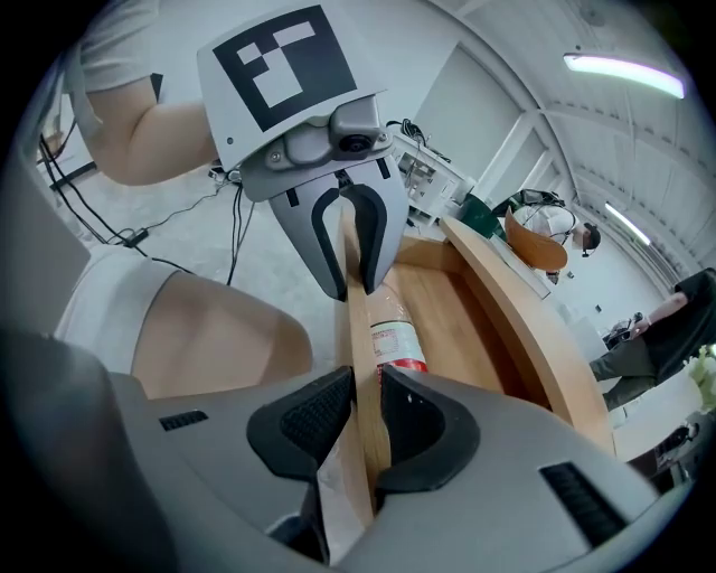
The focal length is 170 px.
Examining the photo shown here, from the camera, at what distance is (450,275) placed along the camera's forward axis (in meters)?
0.346

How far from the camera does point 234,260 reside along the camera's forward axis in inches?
23.30

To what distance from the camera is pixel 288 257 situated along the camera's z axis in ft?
2.323

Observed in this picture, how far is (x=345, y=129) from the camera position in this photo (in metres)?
0.068

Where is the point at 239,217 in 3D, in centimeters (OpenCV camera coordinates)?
(-69.8, -37.7, 77.0)

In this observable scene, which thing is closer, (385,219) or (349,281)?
(385,219)

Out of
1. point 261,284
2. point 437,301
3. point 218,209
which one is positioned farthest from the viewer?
point 218,209

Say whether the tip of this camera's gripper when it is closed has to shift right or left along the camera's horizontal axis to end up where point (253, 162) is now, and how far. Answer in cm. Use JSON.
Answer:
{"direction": "left", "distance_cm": 6.3}

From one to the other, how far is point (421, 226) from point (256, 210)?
1794mm

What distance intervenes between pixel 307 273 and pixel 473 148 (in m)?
3.091

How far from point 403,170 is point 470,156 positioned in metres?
1.253

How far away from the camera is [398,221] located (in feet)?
0.418

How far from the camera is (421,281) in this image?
31.2 centimetres

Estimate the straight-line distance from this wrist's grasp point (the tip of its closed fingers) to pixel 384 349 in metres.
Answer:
0.040

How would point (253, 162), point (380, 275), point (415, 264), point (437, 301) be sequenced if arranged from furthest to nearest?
point (415, 264)
point (437, 301)
point (380, 275)
point (253, 162)

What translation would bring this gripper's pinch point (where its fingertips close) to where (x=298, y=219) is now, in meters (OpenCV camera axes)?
(-0.041, -0.099, 0.003)

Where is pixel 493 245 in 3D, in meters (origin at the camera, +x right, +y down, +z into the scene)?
(0.402, -0.126, 0.450)

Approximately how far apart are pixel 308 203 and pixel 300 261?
0.671m

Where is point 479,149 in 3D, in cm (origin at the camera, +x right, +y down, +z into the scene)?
(178.4, -215.2, 192.2)

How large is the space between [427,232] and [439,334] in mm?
2005

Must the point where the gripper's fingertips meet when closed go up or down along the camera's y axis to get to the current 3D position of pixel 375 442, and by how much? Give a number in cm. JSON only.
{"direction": "down", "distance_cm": 5.0}

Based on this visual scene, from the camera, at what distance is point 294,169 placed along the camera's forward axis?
0.296 feet

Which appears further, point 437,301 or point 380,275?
point 437,301

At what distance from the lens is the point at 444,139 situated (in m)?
1.835

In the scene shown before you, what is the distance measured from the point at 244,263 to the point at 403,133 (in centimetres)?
192.3

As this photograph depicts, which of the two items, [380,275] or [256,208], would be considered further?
[256,208]

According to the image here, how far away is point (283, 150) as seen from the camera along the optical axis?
3.06 inches
